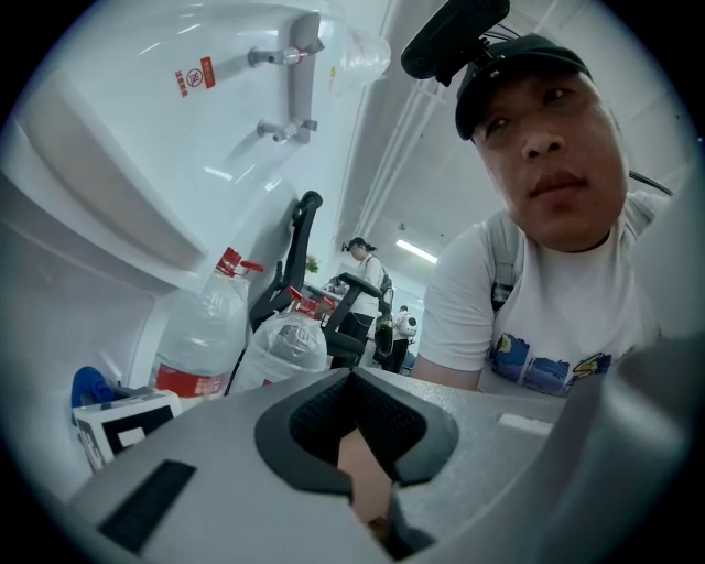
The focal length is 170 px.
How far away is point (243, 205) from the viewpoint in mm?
218

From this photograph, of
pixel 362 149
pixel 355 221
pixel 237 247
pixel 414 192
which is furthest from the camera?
pixel 355 221

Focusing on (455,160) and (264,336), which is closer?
(264,336)

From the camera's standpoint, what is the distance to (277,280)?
33.14 inches

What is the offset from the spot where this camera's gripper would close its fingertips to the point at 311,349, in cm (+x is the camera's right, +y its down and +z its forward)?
(-12.7, 14.6, 34.9)

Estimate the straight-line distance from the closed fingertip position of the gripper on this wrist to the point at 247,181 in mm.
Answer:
284

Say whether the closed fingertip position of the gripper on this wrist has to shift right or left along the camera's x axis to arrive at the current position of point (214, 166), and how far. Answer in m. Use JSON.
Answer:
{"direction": "left", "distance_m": 0.176}

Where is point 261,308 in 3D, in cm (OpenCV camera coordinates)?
(-41.4, 12.5, 70.2)

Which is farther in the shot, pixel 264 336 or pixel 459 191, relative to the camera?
pixel 459 191

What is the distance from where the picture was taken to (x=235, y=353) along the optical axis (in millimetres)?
334

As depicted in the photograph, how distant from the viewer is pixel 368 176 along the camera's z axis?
8.364ft

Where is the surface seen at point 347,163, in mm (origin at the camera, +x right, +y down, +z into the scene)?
(-53, -1404, 1727)

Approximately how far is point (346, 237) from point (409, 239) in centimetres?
169.1

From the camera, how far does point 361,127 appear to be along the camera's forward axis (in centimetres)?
148.0

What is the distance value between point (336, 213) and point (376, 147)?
3.859 ft

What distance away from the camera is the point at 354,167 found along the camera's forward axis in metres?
2.139

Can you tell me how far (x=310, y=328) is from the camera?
0.491 m

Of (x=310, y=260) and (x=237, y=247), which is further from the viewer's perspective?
(x=310, y=260)

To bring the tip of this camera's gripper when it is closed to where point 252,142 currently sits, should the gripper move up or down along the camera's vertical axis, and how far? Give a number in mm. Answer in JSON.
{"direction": "up", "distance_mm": 255}

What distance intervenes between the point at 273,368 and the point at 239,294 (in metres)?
0.218

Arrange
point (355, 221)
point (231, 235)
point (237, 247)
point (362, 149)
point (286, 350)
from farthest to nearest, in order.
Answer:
point (355, 221)
point (362, 149)
point (237, 247)
point (286, 350)
point (231, 235)

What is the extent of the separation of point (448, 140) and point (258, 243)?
3.040m

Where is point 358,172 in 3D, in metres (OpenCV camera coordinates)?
(0.111, -1.862, 2.523)

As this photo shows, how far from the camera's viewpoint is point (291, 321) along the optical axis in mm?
474

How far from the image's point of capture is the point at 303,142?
0.277 metres

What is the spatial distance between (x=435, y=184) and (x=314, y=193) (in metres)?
2.870

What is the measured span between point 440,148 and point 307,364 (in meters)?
3.302
